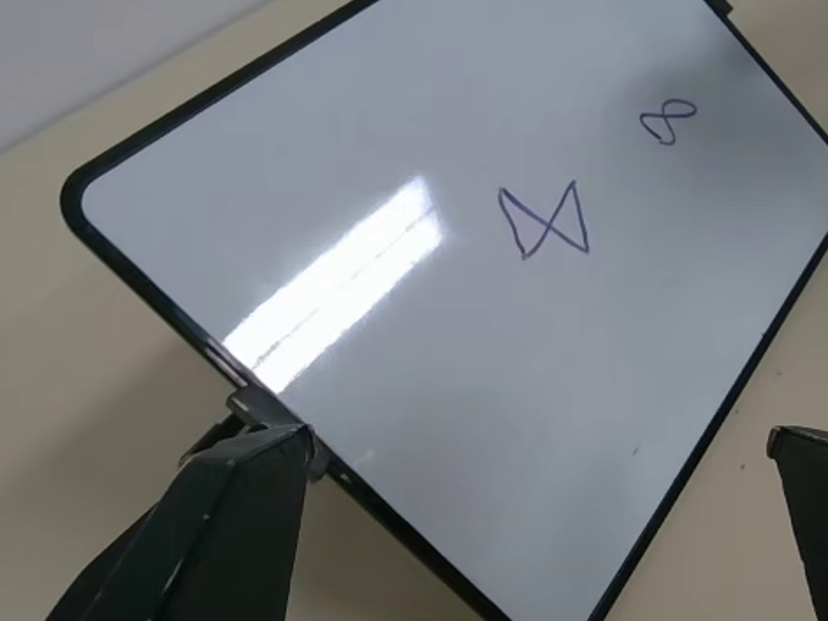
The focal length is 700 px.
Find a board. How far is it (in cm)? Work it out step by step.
Position in the image: (507, 220)
Opposite edges: (302, 33), (719, 422)
Size in the image = √((719 − 302)² + (422 − 33)²) = 570 px
Real size ≈ 19.3 cm
Depth = focal length × real size ÷ size in the image = 700 × 19.3 ÷ 570 = 23.7 cm
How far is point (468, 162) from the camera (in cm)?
22.9
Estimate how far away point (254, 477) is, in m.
0.08
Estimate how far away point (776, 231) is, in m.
0.29
